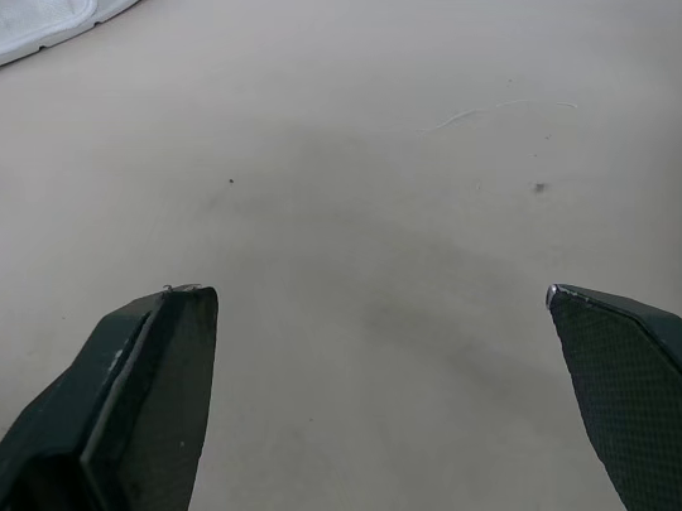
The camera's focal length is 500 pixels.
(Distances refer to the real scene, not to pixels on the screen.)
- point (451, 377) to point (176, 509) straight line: 3 inches
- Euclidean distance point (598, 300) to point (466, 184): 3 inches
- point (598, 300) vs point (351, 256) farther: Point (351, 256)
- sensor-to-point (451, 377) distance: 5 inches
